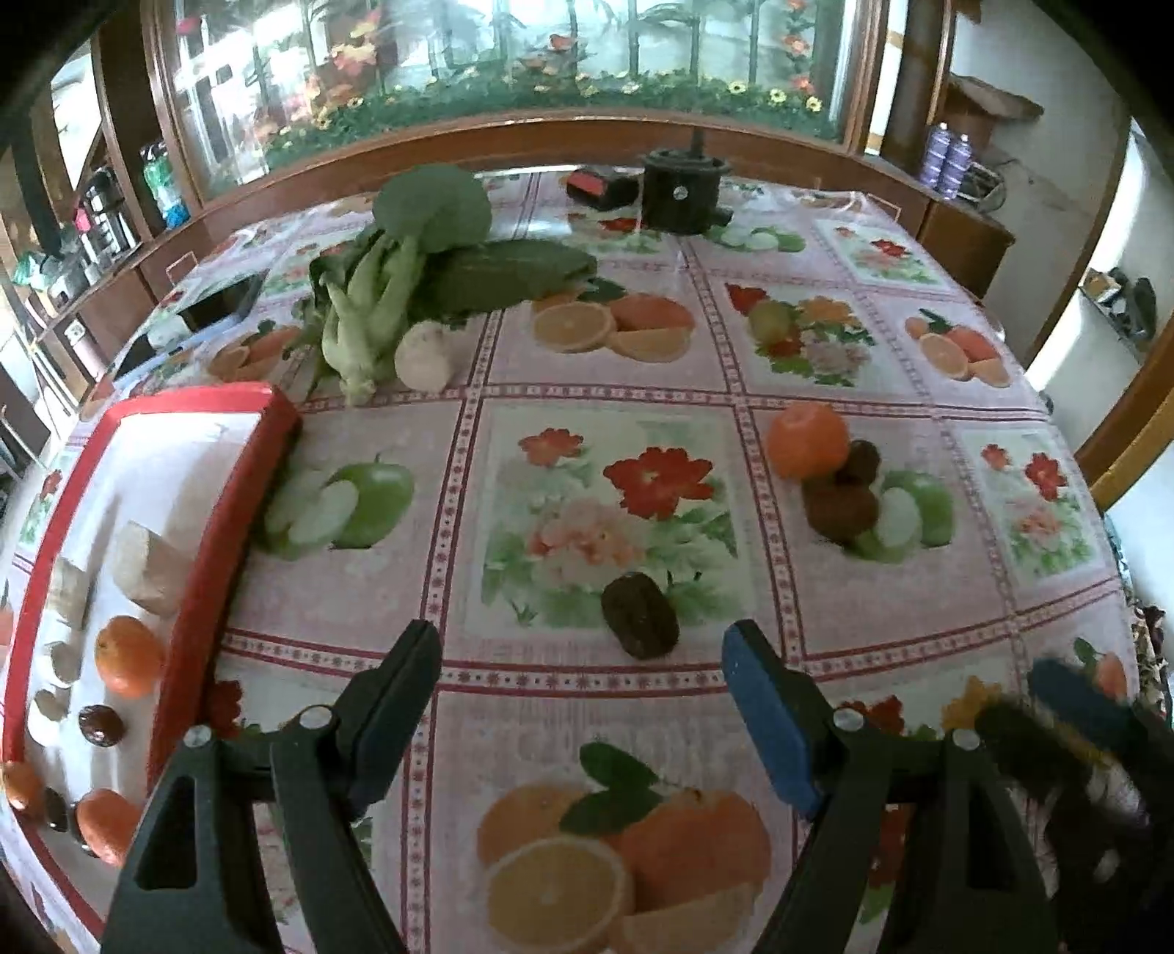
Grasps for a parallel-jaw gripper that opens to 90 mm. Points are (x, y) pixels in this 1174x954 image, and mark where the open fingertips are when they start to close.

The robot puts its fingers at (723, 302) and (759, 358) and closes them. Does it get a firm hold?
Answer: No

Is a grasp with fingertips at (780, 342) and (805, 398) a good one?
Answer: No

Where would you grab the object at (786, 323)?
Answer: [[729, 313], [803, 343]]

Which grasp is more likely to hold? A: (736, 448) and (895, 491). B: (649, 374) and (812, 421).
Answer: A

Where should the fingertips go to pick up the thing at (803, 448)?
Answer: [[743, 423], [892, 542]]

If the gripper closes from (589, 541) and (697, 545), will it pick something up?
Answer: No

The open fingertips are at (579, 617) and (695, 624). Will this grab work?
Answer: Yes

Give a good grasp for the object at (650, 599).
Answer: [[588, 658], [684, 586]]

